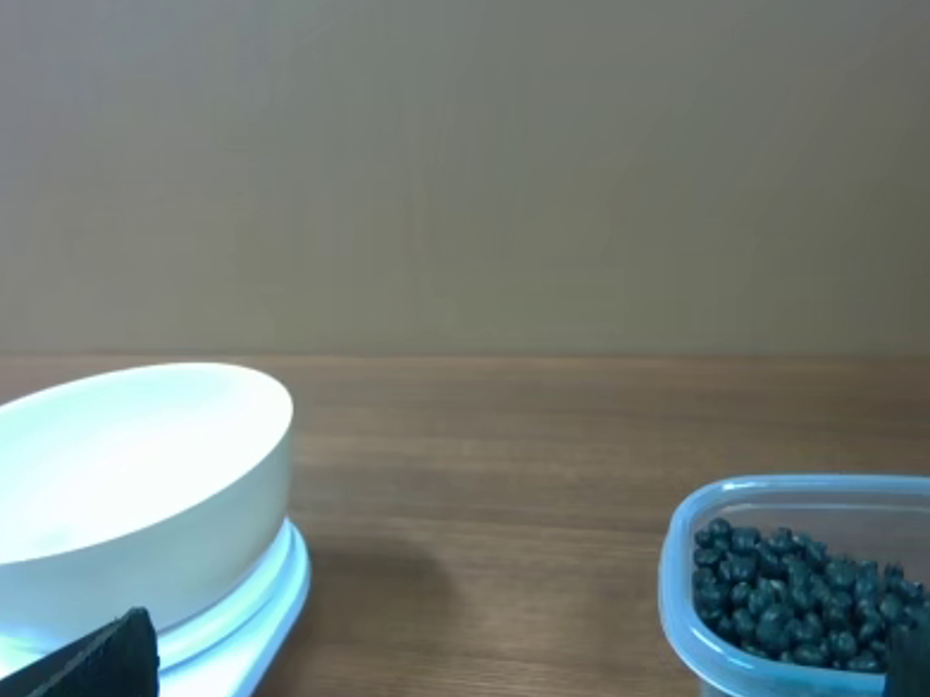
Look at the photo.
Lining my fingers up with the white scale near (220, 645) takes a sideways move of 134 mm left.
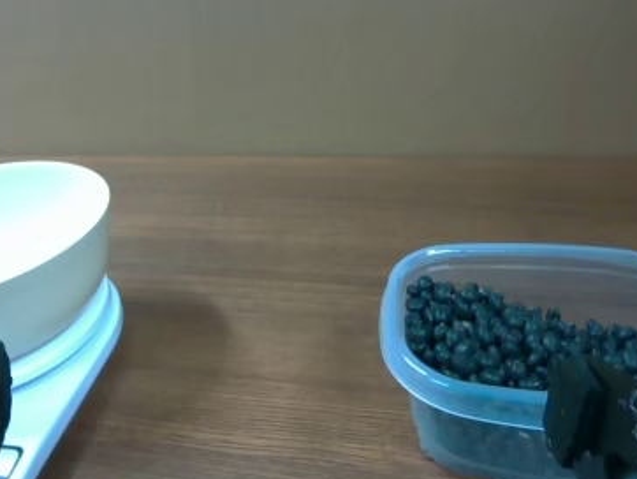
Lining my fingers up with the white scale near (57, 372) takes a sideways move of 133 mm left.
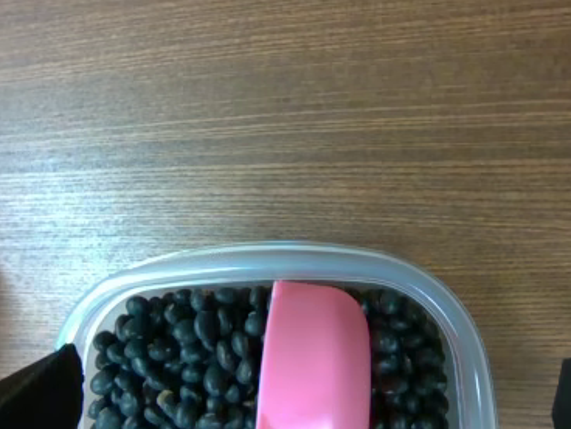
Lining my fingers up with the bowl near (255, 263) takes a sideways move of 26 mm left.
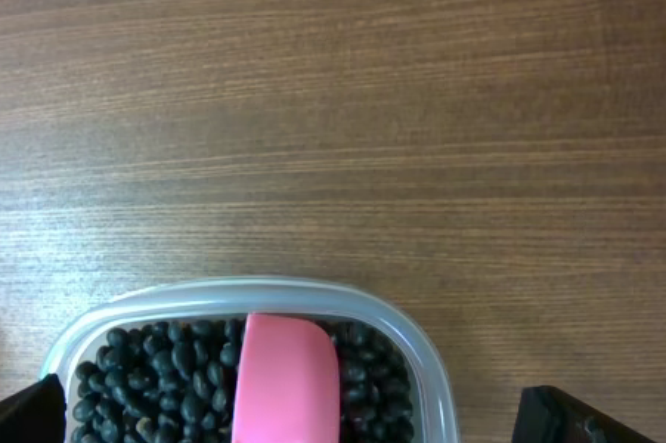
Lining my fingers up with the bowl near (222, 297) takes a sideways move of 29 mm left.
